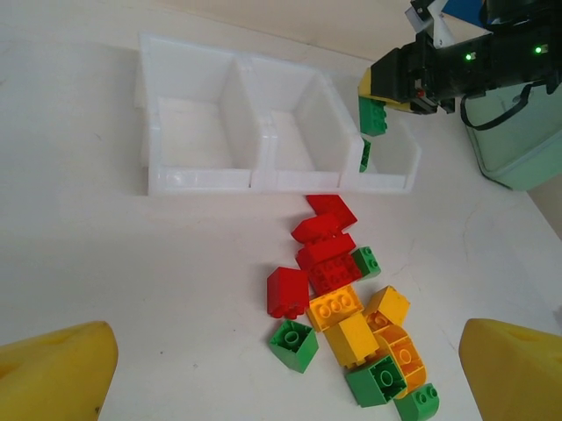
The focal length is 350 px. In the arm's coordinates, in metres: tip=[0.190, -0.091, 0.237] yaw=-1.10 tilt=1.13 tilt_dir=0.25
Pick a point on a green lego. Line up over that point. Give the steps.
Green lego: at (372, 115)
Where the gripper would land: (163, 417)
Error right in the image ≈ 0.180 m
Error up in the image ≈ 0.331 m
Image right, in the arm's axes = (cos(yaw), sin(yaw)) = (cos(-1.10), sin(-1.10)) = (0.454, -0.891)
Image up, in the arm's axes = (-sin(yaw), cos(yaw)) = (0.891, 0.454)
Move = error right * image right + error up * image up = 0.180 * (0.454, -0.891) + 0.331 * (0.891, 0.454) = (0.377, -0.010) m
Target = tip + move = (0.190, -0.091) + (0.377, -0.010) = (0.567, -0.101) m
Distance to move = sqrt(0.377^2 + (-0.010)^2) = 0.377 m
Already lined up (within 0.02 m)? 0.377 >= 0.02, so no
